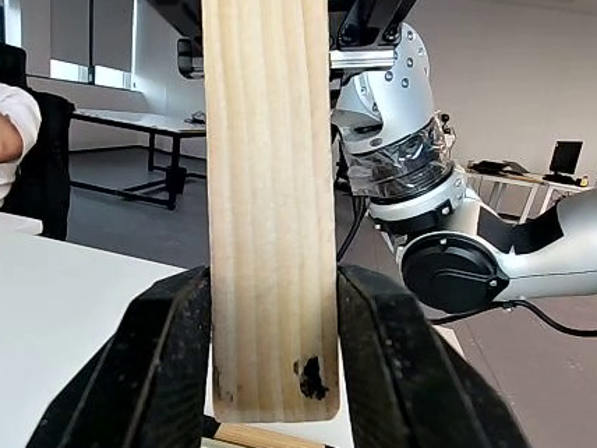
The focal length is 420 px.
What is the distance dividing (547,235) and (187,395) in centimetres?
33.1

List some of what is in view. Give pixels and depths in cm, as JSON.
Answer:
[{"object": "leg", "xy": [271, 137], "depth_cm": 9.5}]

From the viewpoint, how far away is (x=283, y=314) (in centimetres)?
9.2

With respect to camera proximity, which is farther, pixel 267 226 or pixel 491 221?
pixel 491 221

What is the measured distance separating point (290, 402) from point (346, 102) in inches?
9.62

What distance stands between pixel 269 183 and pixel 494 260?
0.919ft

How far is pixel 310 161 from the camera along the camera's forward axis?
3.72 inches

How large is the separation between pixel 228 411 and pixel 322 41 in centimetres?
8.5

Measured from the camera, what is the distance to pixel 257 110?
0.313ft

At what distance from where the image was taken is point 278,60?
0.097m

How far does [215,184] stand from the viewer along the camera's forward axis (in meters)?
0.094

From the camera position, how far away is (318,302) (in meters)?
0.092

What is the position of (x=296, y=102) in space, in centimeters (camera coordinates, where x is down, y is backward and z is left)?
(-2.7, -9.6, 0.1)

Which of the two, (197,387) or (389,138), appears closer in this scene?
(197,387)

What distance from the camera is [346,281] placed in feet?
0.285

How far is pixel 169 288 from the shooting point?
0.261ft

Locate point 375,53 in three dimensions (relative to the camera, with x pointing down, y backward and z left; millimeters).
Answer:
(-55, -144, -25)
